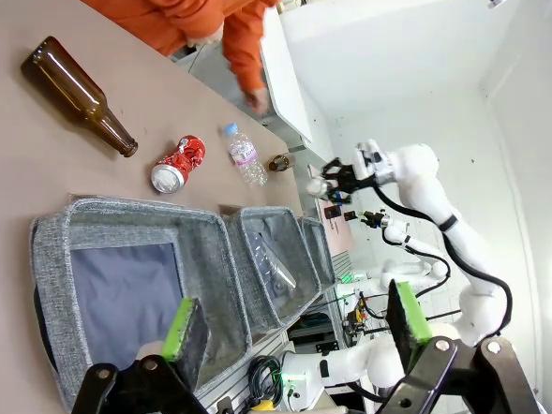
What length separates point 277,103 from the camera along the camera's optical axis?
54.07 inches

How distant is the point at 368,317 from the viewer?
2.515m

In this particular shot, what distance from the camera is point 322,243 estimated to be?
118.4 centimetres

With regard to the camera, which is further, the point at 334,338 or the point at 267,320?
the point at 334,338

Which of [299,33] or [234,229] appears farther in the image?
[299,33]

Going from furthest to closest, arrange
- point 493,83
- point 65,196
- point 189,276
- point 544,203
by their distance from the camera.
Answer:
point 493,83 → point 544,203 → point 189,276 → point 65,196

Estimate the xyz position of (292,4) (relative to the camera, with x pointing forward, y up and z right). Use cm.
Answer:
(194.3, 131.9, 10.5)

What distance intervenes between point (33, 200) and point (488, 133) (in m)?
3.629

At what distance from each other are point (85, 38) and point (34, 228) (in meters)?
0.294

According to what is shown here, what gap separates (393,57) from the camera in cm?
229.6

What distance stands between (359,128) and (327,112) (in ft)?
1.482

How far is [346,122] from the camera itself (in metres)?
3.546

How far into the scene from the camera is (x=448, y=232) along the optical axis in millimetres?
823

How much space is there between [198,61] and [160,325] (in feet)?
7.113

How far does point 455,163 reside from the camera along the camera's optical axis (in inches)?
121.54

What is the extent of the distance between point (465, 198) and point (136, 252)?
3354 mm

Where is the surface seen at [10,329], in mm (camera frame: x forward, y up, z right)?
(232, -113, -246)

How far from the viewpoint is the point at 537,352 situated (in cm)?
266.2

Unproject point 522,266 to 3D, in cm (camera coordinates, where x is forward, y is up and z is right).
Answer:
(278.3, -60.5, 249.8)

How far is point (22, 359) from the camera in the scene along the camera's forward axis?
0.232 metres

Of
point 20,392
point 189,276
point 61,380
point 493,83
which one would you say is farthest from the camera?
point 493,83

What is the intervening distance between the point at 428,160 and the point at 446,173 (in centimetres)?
265.5

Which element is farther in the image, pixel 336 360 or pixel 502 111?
pixel 502 111
